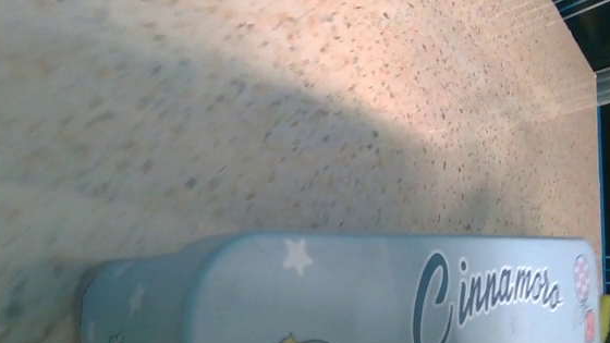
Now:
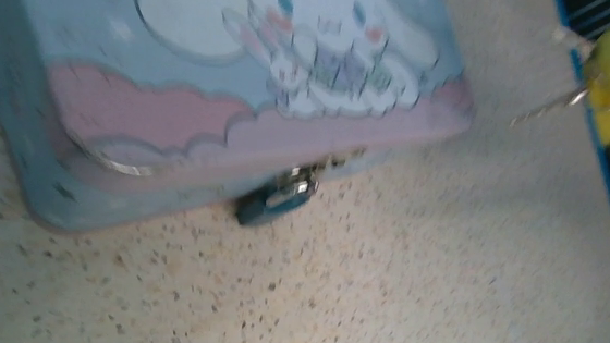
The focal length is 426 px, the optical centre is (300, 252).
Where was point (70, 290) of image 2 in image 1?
out of view
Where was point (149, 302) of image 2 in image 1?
out of view
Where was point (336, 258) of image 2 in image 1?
out of view
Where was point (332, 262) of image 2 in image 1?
out of view
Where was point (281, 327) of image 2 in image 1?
out of view
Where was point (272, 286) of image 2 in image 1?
out of view
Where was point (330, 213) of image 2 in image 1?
out of view
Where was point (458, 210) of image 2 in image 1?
out of view
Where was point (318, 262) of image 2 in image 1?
out of view
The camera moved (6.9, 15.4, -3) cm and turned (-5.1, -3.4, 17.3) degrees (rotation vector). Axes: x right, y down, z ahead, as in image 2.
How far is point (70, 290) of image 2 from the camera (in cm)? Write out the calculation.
Match in image 1: out of view, so can't triangulate
Depth ≈ 14.4 cm
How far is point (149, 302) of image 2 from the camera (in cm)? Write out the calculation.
Match in image 1: out of view, so can't triangulate
Depth ≈ 16.0 cm
